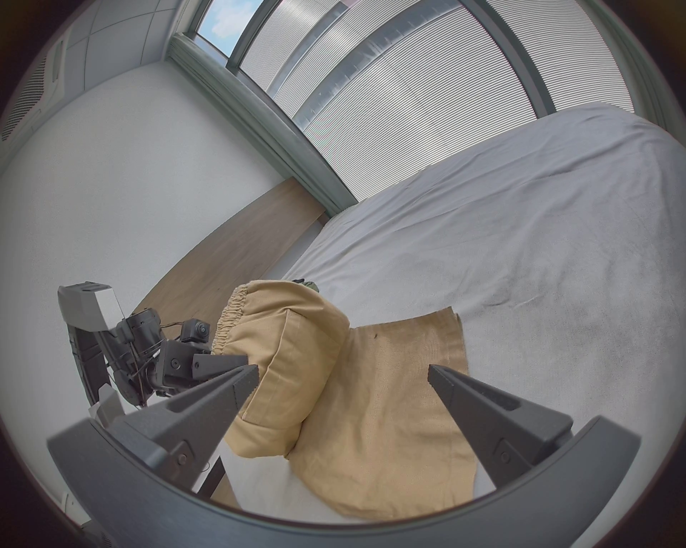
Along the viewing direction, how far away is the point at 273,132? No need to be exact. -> 1.07m.
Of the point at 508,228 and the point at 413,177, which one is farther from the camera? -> The point at 413,177.
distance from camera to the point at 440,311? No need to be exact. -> 0.23m.
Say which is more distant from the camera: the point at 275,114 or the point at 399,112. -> The point at 275,114.
